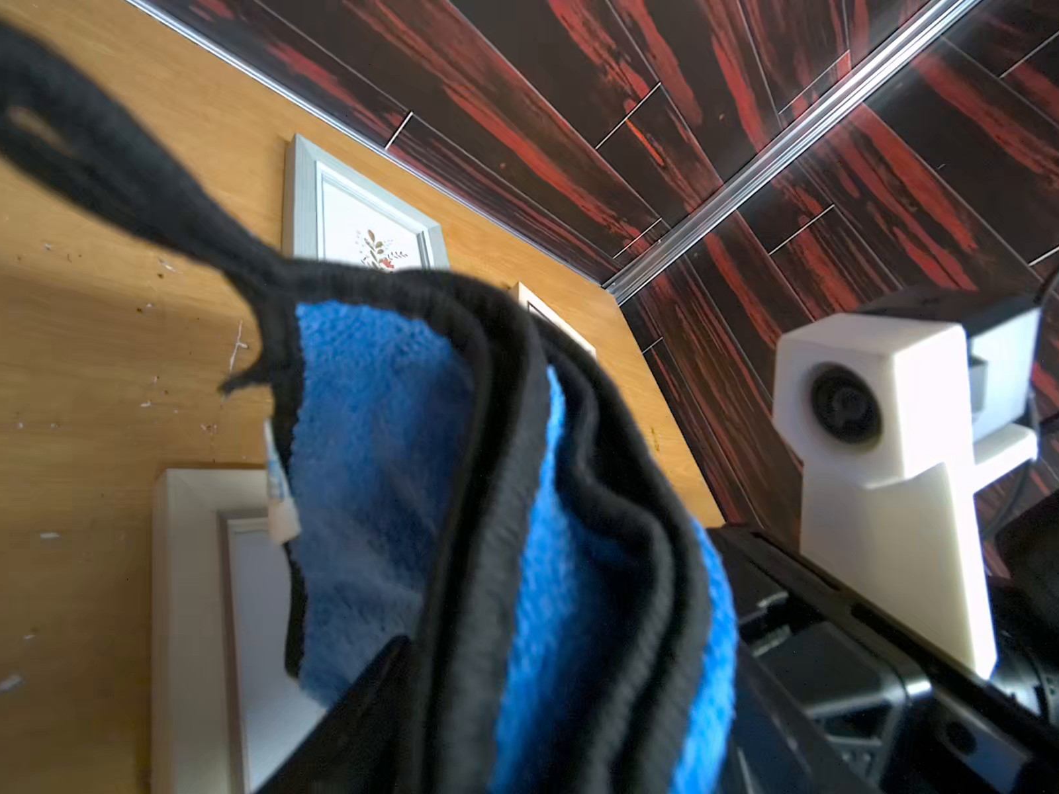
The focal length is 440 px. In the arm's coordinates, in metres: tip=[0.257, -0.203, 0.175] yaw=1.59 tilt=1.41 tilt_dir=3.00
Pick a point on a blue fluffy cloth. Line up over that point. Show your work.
Blue fluffy cloth: pixel (386, 406)
Where the gripper would land: (234, 787)
Error right in the picture ≈ -0.053 m, after correcting for the viewing angle (in raw pixels, the point is right of the landing spot)
Error up in the picture ≈ 0.022 m
Picture right, in the arm's axes = (cos(yaw), sin(yaw)) = (cos(1.59), sin(1.59)) = (-0.019, 1.000)
Picture up, in the arm's axes = (-sin(yaw), cos(yaw)) = (-1.000, -0.019)
Move = error right × picture right + error up × picture up = -0.053 × (-0.019, 1.000) + 0.022 × (-1.000, -0.019) = (-0.021, -0.053) m
Goal = tip + move = (0.257, -0.203) + (-0.021, -0.053) = (0.236, -0.256) m
Length of the move = √((-0.021)² + (-0.053)²) = 0.057 m
Already lined up (within 0.02 m)? 0.057 ≥ 0.02, so no
